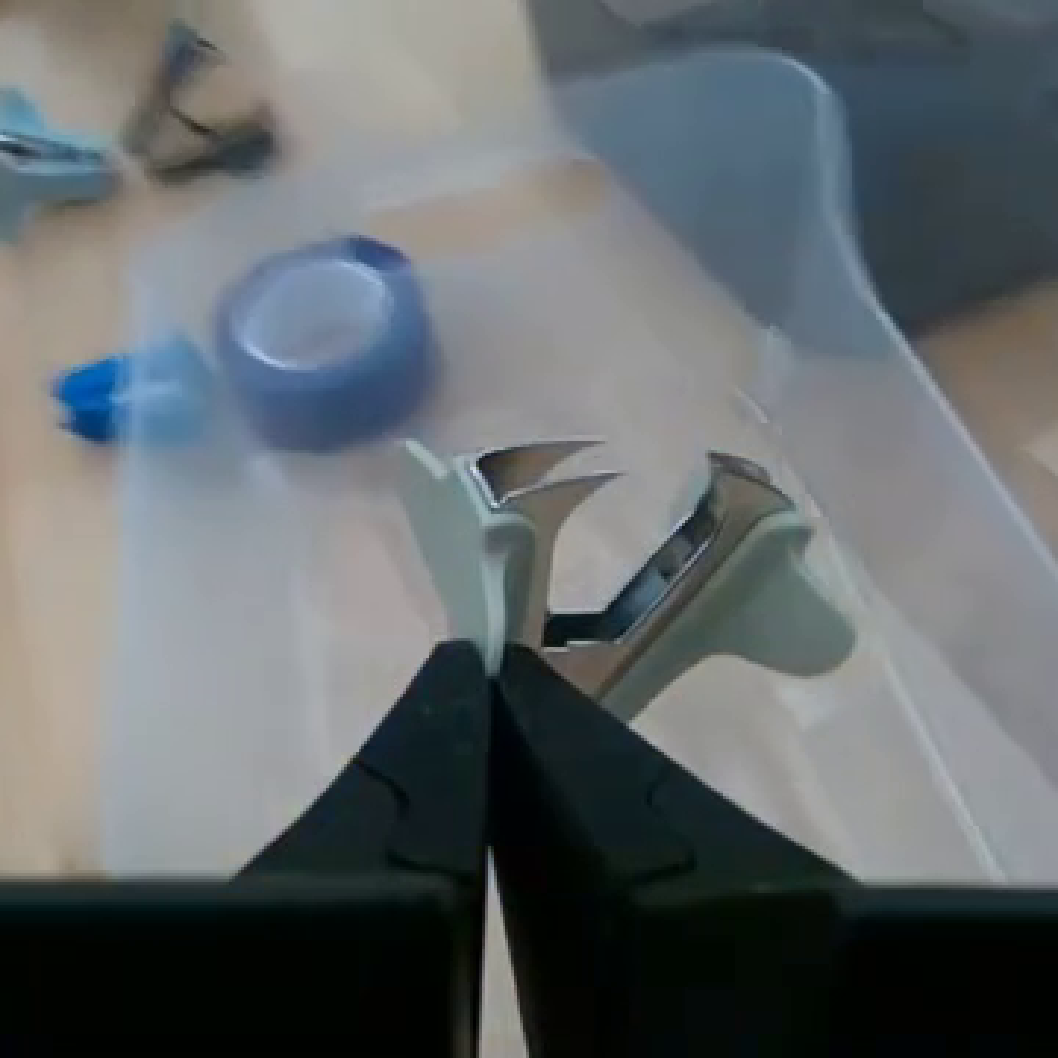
Which thirds line could the blue tape roll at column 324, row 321 reach without crossing the centre of the frame: left or right? Format: JSON

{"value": "left"}

Trimming the image from the top edge downward, which of the metal stapler remover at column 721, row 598 or the blue tape roll stays visible longer? Format: JSON

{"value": "the metal stapler remover"}

To get rid of the metal stapler remover with a single half-width crop, which side should I cut away, right or left? Format: JSON

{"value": "right"}

Which of the blue tape roll or the metal stapler remover would come nearer the other if slid rightward in the camera's view? Format: JSON

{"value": "the blue tape roll"}

With only the camera's flash lighting them and equally reflective surfaces, which should I tell someone will look dimmer, the blue tape roll or the metal stapler remover? Format: JSON

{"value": "the blue tape roll"}

If an ultrasonic sensor beside the lens pinged both, which echo would return first: the blue tape roll or the metal stapler remover? Format: JSON

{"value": "the metal stapler remover"}

